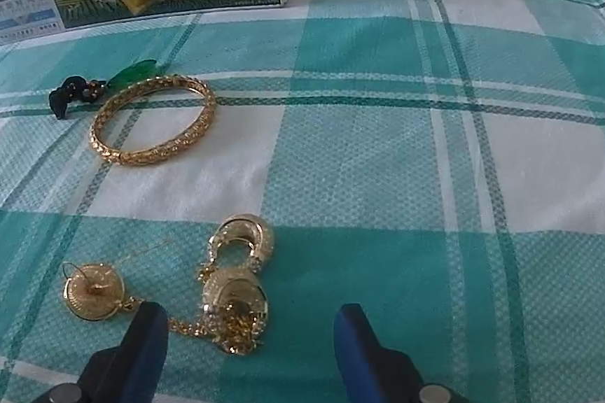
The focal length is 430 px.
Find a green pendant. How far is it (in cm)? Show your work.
Position in the image: (137, 72)
Edges: (105, 86), (156, 64)
Size in pixels = sqrt((156 - 105)**2 + (86 - 64)**2) = 56 px
Physical size ~ 3.3 cm
Depth = focal length * physical size / size in pixels = 430 * 3.3 / 56 = 25.3 cm
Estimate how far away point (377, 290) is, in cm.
13.9
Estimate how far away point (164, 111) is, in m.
0.224
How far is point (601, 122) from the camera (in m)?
0.175
